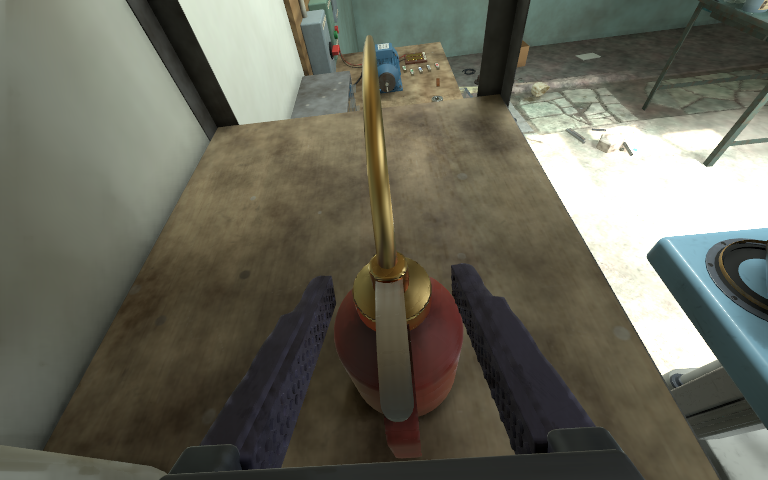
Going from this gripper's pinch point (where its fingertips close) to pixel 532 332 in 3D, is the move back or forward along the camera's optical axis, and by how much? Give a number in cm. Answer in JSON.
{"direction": "forward", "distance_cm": 8.1}

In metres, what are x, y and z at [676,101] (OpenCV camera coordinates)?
(2.541, -1.203, 2.776)

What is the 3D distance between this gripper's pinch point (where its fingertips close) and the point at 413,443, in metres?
0.071

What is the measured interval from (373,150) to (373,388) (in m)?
0.122

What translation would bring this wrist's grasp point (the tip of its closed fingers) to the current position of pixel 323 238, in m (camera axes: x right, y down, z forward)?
(-0.067, -0.025, 0.166)

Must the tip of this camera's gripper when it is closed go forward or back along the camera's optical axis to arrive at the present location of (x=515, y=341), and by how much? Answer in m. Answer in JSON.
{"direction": "back", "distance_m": 0.069}

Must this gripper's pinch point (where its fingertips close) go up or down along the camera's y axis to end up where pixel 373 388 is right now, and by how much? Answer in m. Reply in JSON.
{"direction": "down", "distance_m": 0.056}

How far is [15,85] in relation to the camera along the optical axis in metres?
0.239

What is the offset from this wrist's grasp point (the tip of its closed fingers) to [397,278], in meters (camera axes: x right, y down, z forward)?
(0.002, -0.006, -0.027)

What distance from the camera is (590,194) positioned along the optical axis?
7.167ft

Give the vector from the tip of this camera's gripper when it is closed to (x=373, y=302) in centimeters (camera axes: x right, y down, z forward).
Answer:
(-0.9, 0.6, -1.5)

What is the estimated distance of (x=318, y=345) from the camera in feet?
0.421

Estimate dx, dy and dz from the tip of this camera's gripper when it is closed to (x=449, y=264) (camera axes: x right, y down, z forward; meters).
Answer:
(0.056, 0.000, 0.129)

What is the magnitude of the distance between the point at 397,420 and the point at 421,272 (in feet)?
0.226

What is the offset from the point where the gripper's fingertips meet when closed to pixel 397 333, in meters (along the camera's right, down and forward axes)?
(0.001, 0.013, -0.044)

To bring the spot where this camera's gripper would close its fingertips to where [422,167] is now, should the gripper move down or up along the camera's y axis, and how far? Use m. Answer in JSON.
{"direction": "up", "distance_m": 0.112}

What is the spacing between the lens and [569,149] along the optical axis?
8.234 feet

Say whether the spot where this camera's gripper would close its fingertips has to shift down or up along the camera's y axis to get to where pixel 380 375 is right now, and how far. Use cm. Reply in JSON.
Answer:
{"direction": "down", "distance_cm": 2.6}

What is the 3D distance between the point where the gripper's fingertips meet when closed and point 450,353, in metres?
0.049

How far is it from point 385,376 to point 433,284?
0.082 meters
